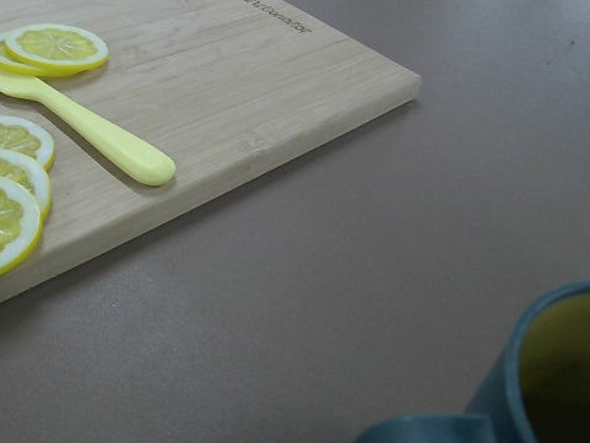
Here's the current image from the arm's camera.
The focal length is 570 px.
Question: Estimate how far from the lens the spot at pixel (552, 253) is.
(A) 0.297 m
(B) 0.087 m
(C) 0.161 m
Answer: A

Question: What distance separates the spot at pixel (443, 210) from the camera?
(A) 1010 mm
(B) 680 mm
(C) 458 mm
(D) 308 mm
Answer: D

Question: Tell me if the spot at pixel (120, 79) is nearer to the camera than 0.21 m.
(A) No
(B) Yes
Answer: A

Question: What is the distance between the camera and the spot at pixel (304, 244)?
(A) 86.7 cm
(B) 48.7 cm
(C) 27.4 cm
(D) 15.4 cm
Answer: C

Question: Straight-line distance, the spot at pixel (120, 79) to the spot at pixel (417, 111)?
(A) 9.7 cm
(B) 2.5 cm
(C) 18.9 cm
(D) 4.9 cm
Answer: C

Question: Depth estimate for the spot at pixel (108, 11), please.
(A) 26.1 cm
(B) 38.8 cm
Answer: B

